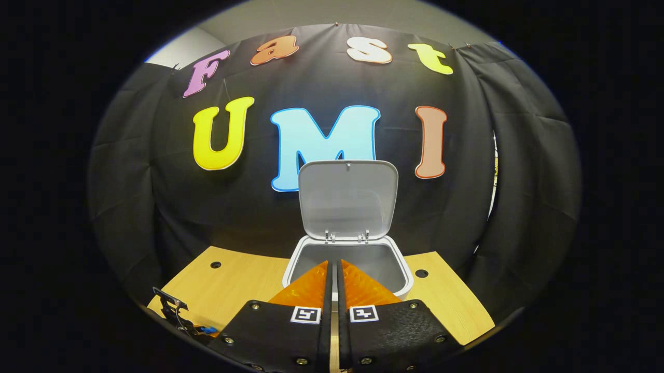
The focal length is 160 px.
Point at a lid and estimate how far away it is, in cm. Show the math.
Position in the image: (346, 185)
Edge pixels: (300, 199), (395, 199)
Apparent span = 395 - 300 = 95 px
Real span ≈ 19.1 cm
Distance from the camera = focal length × real span / apparent span = 160 × 19.1 / 95 = 32.2 cm
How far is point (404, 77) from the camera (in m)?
0.431
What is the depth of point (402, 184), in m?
0.525
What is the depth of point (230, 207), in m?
0.546
